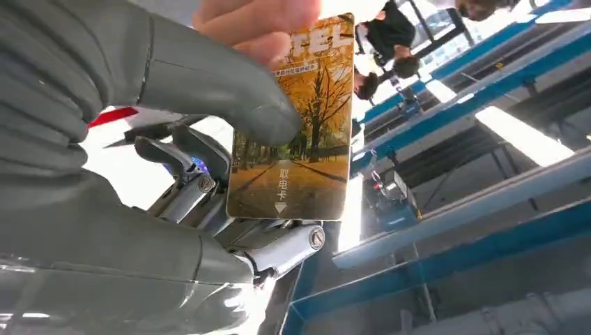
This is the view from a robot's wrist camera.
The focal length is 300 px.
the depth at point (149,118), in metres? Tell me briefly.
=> Seen from the camera, point (149,118) lies at a depth of 1.242 metres.
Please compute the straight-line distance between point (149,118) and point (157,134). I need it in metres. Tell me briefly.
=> A string stretched from point (149,118) to point (157,134) would measure 0.071 metres.
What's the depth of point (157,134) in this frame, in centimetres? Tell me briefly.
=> The camera sees point (157,134) at a depth of 124.3 centimetres.
